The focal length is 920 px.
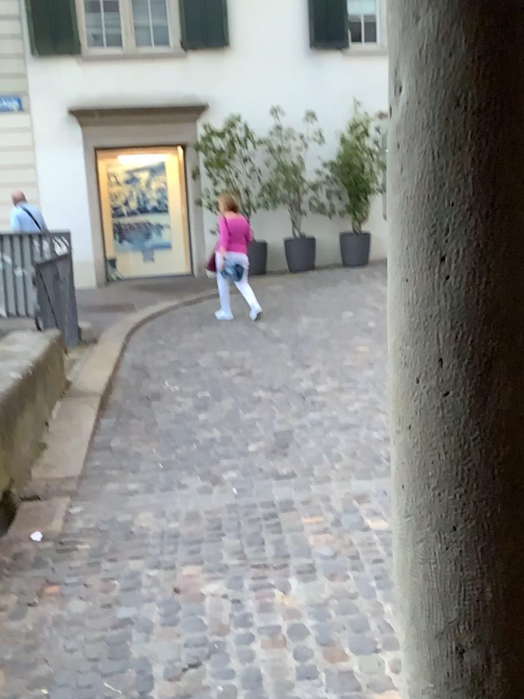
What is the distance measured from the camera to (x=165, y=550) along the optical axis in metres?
4.11

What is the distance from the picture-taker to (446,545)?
1.44 metres

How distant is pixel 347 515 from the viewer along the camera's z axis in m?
4.29

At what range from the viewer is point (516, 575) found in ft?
4.56

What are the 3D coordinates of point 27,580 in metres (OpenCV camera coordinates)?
(-1.00, 0.99, 3.88)

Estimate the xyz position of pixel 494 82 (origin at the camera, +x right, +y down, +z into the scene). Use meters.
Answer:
(0.32, -0.37, 1.30)

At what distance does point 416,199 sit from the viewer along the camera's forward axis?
140cm

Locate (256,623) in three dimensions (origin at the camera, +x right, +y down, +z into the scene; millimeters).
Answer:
(-20, 991, 3304)

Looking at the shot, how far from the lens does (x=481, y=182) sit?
1.33m

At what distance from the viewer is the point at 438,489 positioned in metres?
1.44

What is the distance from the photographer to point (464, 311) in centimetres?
137

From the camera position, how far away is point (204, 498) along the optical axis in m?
4.70
